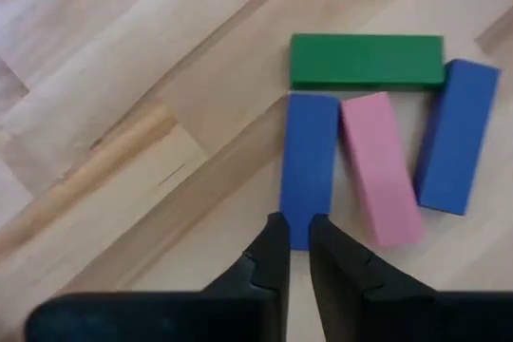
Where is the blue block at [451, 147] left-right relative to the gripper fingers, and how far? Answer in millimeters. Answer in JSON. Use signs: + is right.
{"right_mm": 77}
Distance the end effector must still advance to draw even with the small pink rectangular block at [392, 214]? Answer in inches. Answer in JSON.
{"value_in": 1.4}
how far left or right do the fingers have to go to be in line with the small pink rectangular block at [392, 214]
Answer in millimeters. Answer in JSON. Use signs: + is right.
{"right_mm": 48}
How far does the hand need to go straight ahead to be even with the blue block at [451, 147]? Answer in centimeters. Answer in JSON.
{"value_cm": 4.7}
